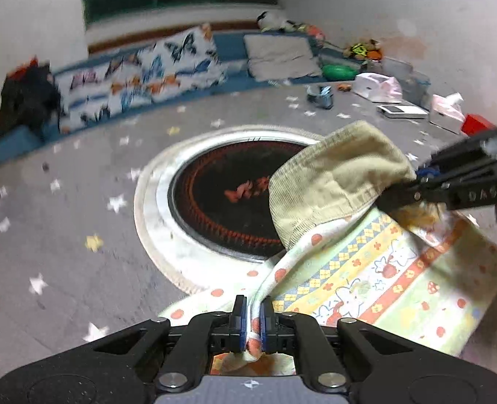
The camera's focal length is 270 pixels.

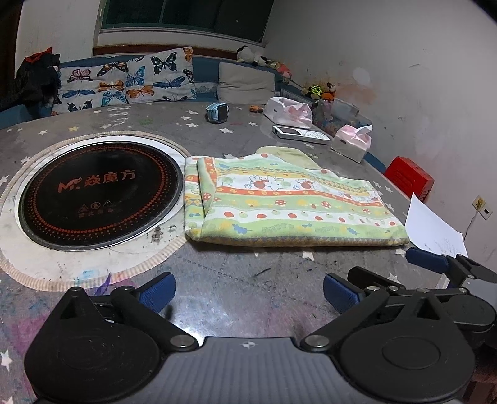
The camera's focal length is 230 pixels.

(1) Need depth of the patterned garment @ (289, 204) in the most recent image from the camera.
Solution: Approximately 0.267 m.
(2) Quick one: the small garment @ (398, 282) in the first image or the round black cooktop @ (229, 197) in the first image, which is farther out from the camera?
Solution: The round black cooktop.
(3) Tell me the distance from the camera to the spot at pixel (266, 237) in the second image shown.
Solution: Approximately 0.224 m.
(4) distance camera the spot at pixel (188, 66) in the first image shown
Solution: Approximately 1.700 m.
